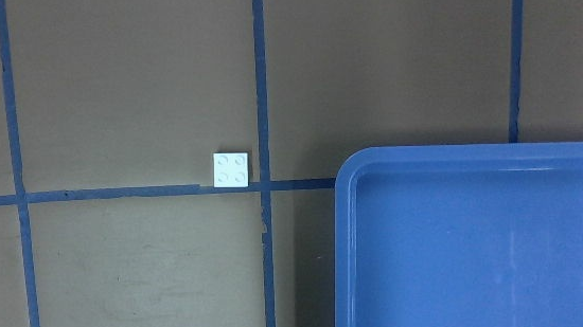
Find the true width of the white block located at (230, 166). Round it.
3 cm.

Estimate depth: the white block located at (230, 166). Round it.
47 cm.

